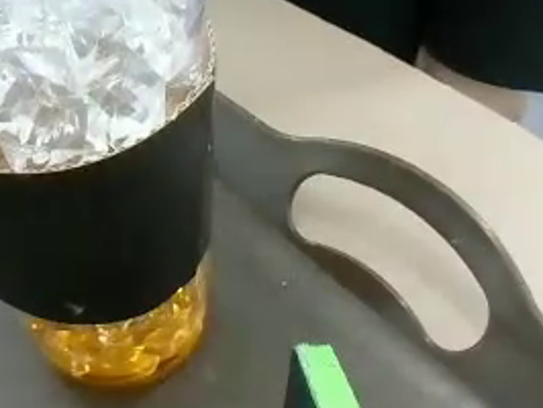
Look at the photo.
Depth-wise, how much farther is the surface at (x=331, y=205) than the surface at (x=109, y=307)?
=> The surface at (x=331, y=205) is farther by 9.5 cm.
between the iced coffee cup at (x=45, y=39) and the surface at (x=468, y=358) which is further from camera
=> The surface at (x=468, y=358) is further away.
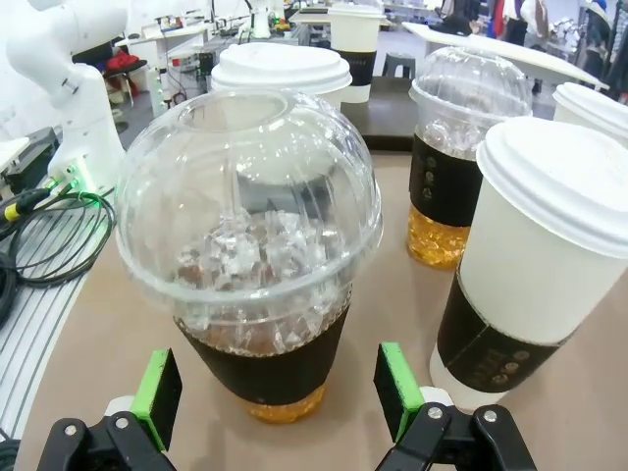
Depth-wise, how much farther is the surface at (x=235, y=412) than the white cup at (x=546, y=265)?
=> The surface at (x=235, y=412) is farther by 9.2 cm.
between the surface at (x=388, y=54) and the surface at (x=290, y=205) which is further from camera
=> The surface at (x=388, y=54) is further away.
